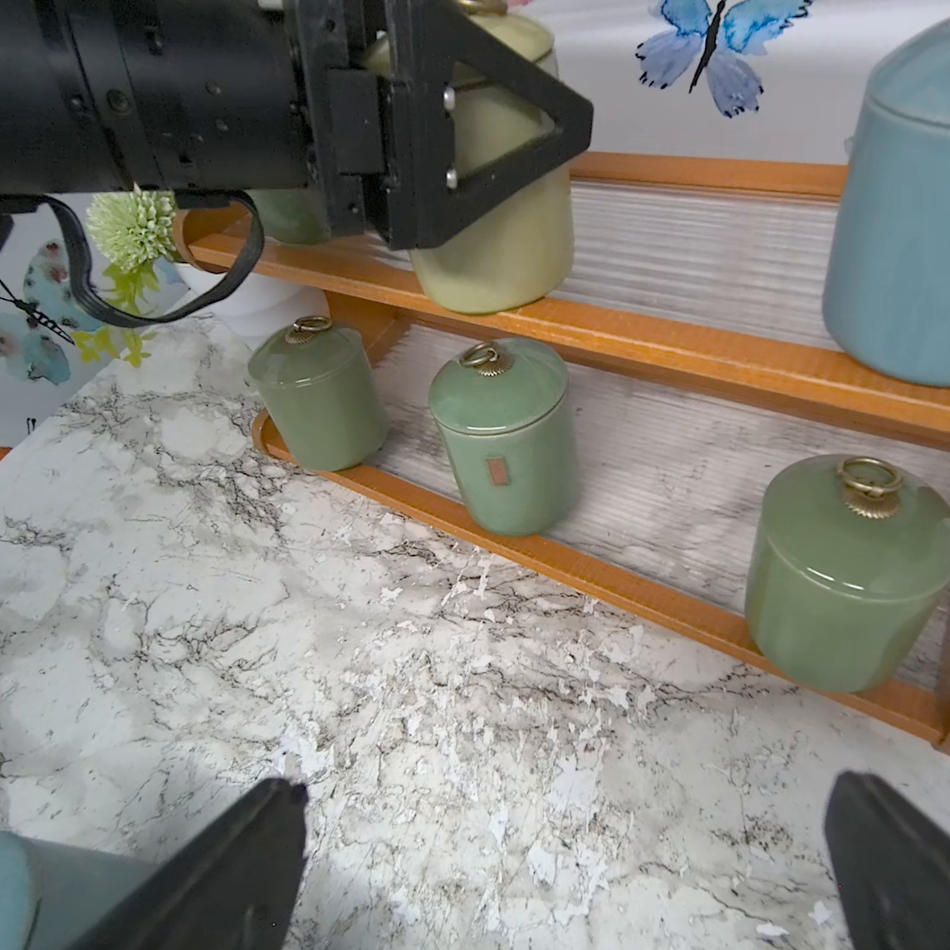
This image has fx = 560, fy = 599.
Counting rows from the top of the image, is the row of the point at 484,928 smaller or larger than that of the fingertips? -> larger
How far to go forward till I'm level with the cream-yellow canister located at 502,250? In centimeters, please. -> 19.4 cm
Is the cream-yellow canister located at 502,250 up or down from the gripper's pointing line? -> up
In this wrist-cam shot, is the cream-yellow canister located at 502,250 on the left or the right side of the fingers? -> left
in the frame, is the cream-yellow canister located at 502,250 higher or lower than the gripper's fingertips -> higher
